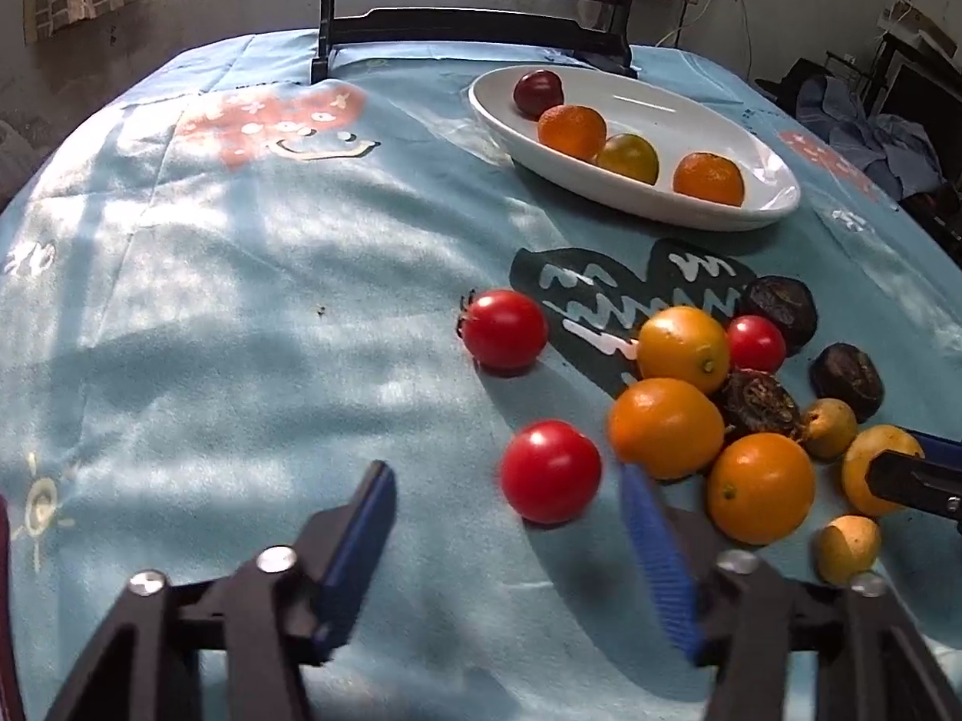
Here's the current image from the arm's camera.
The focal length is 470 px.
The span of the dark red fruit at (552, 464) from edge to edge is 3.0 centimeters.
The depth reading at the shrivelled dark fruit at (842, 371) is 18.3 centimeters.
